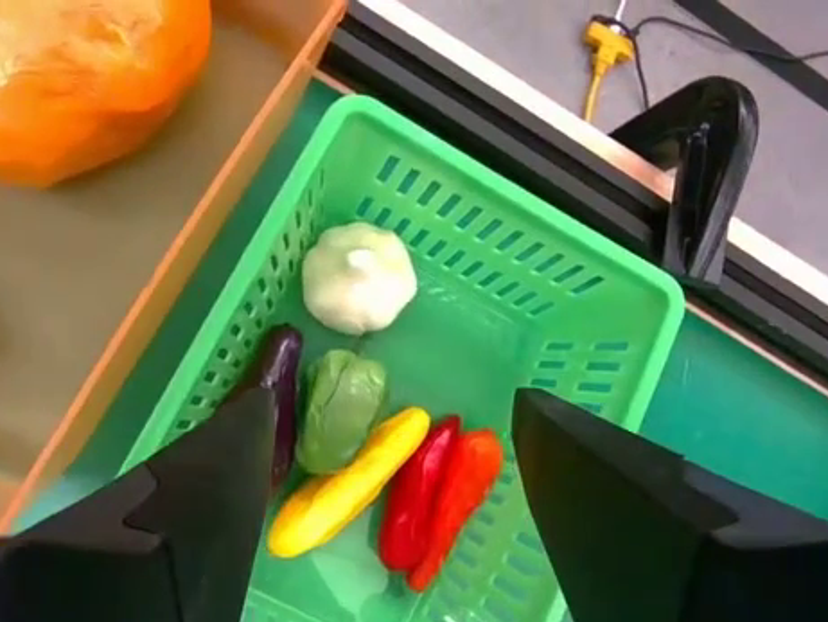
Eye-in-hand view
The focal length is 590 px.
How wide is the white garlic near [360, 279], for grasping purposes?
3.6 cm

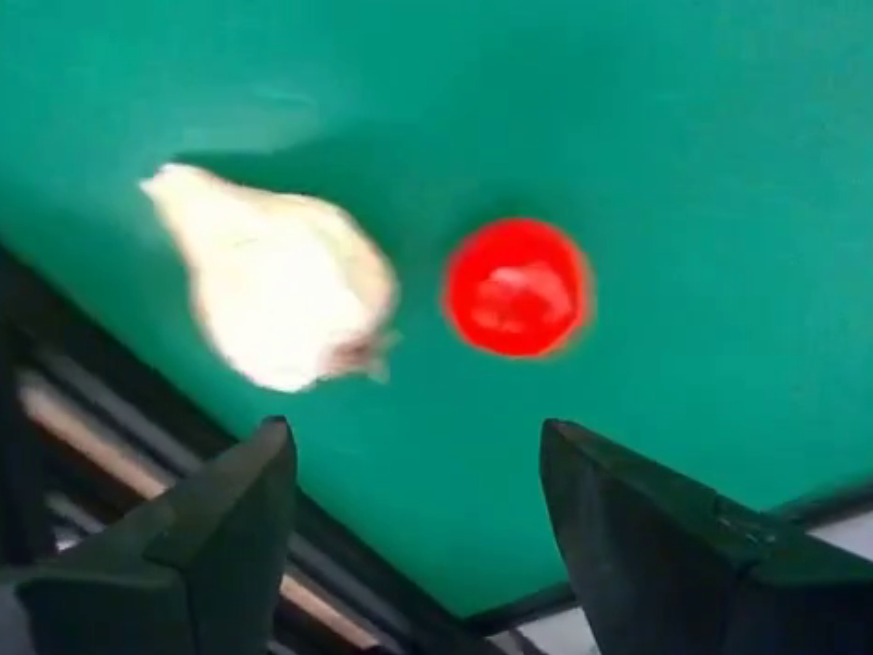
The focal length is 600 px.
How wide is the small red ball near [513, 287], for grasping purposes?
3.2 cm

